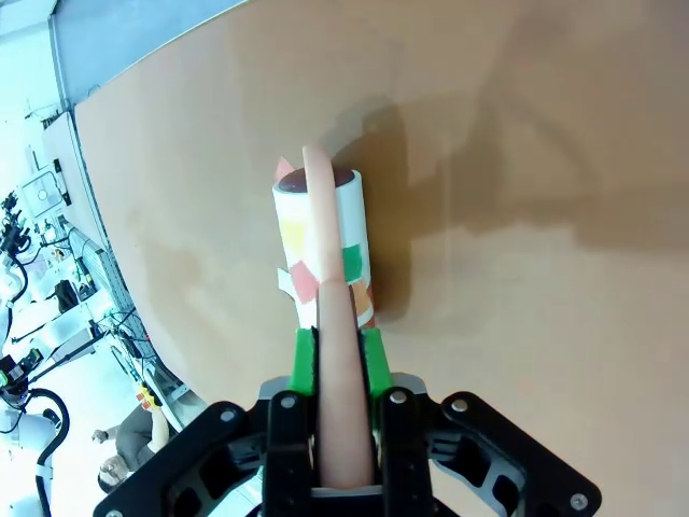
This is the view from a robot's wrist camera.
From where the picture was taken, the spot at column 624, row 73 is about 108mm away.
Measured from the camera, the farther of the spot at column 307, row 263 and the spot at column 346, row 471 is the spot at column 307, row 263.
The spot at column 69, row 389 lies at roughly 3189mm from the camera.
